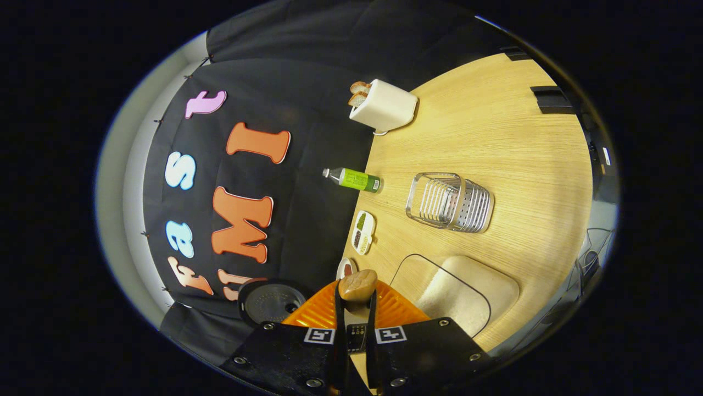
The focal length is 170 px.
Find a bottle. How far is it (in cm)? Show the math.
Location: (352, 179)
Opposite edges: (323, 172), (380, 185)
Size in pixels = √((380 − 323)² + (185 − 172)²) = 58 px
Physical size ≈ 18.7 cm
Depth = focal length × physical size ÷ size in pixels = 170 × 18.7 ÷ 58 = 54.8 cm
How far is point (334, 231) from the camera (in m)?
0.818
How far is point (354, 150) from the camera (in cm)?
77.1
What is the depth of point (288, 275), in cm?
79.3
